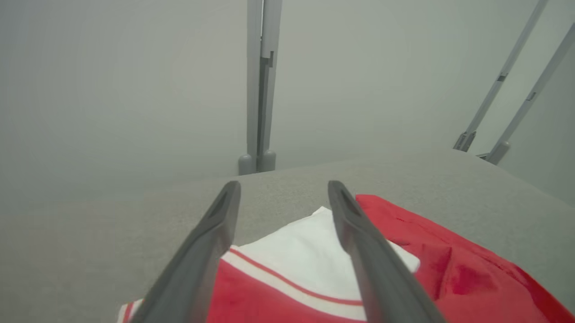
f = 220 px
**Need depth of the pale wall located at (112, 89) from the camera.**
0.402 m.

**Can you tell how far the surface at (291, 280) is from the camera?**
0.180 m.

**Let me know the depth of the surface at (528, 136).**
0.815 m.

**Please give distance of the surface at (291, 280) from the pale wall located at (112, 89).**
0.465 m.

